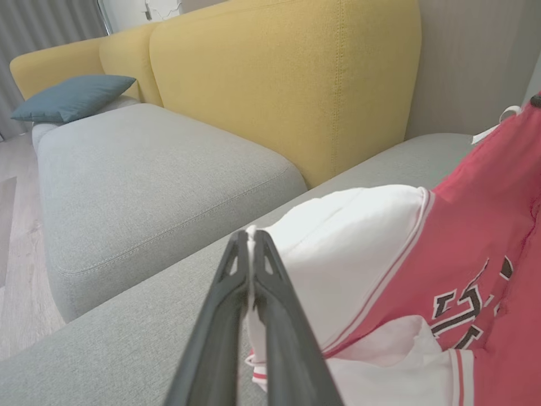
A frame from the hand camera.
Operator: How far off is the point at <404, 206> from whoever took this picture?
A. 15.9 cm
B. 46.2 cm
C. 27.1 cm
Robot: A. 15.9 cm
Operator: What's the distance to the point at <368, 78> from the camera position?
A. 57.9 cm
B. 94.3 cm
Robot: A. 57.9 cm
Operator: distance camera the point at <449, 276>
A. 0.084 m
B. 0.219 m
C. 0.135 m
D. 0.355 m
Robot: B. 0.219 m
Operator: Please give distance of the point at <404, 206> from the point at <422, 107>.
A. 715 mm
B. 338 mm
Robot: A. 715 mm
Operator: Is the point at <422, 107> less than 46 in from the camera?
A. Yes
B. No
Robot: A. Yes
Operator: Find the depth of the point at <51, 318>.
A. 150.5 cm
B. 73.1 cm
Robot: B. 73.1 cm
